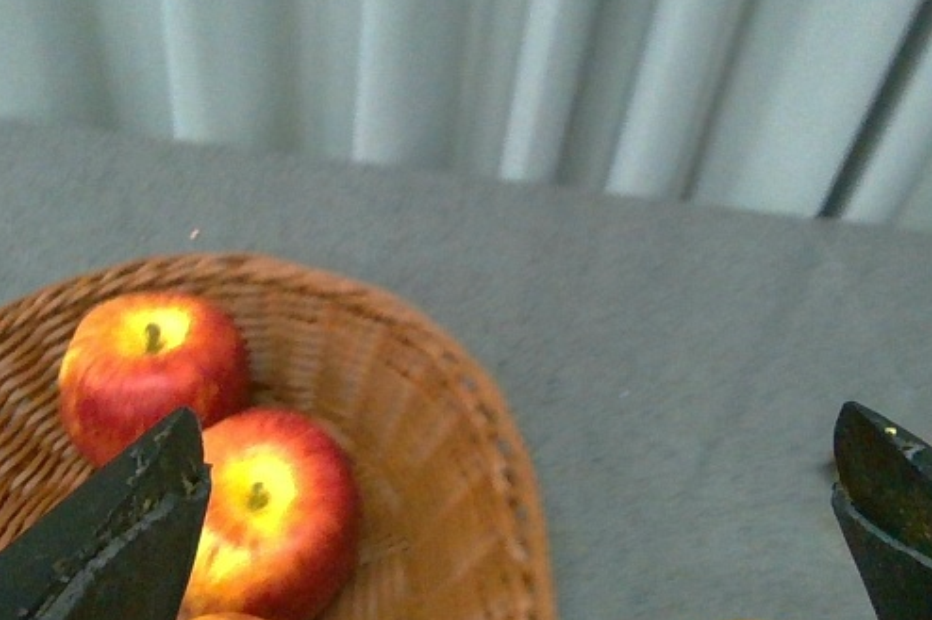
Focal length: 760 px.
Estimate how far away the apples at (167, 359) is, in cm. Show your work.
Actual size ≈ 6.8 cm
Edge pixels: (59, 399), (239, 333)
Size in the image = √((239 - 59)² + (399 - 333)²) = 192 px
Depth = focal length × actual size / size in the image = 760 × 6.8 / 192 = 26.9 cm
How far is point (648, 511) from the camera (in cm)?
33.8
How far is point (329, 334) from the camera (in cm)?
33.3
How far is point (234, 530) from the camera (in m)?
0.232
